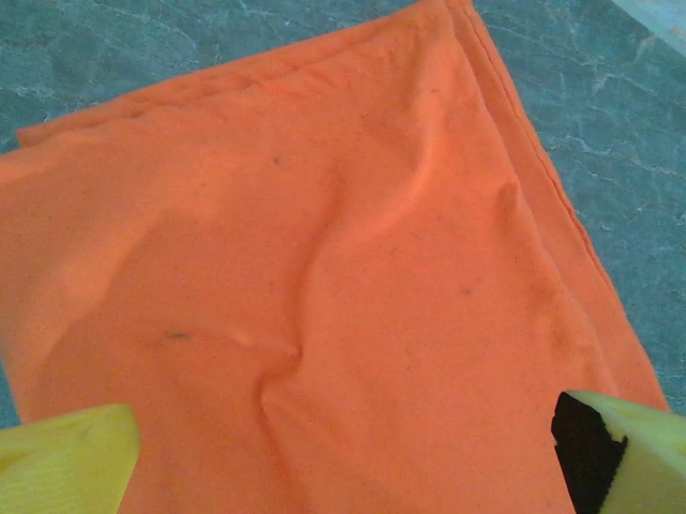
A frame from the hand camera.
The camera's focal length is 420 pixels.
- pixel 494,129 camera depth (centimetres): 30.7
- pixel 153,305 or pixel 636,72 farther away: pixel 636,72
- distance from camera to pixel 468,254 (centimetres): 28.6
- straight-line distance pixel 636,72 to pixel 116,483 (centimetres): 46.6
